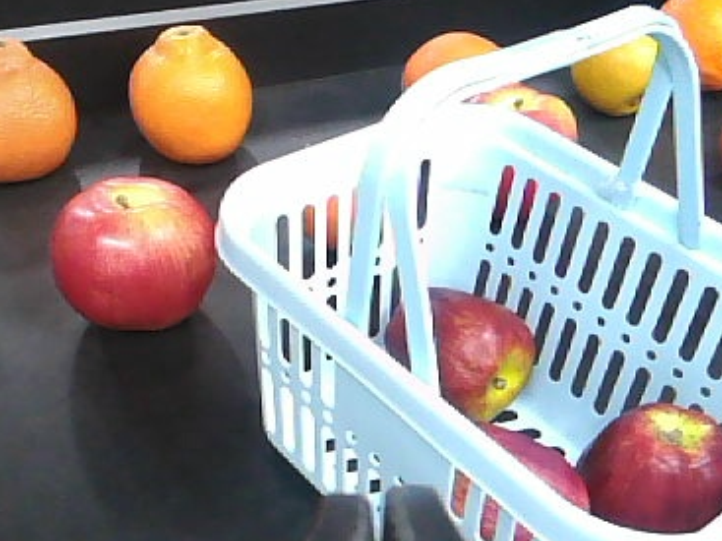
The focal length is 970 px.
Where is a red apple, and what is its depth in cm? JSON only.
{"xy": [132, 240], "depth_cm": 54.3}
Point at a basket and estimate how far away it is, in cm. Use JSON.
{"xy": [455, 195], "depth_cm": 55.2}
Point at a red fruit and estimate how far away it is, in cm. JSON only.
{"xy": [486, 345], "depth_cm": 51.4}
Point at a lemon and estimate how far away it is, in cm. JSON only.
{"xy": [612, 79], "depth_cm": 82.4}
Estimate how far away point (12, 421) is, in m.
0.532
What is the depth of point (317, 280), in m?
0.517
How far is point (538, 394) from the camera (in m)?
0.565
